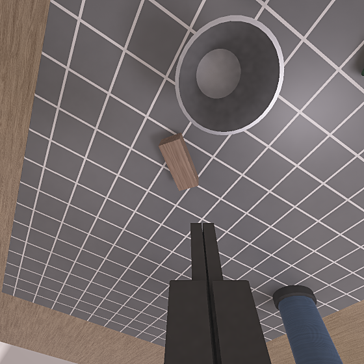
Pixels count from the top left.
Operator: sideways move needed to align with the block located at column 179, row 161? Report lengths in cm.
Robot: 2.0 left
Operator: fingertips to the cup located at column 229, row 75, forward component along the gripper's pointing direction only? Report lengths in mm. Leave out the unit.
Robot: 172
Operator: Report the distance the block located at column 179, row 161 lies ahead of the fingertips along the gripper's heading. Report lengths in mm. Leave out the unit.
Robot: 150
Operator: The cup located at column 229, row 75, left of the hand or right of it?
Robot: right
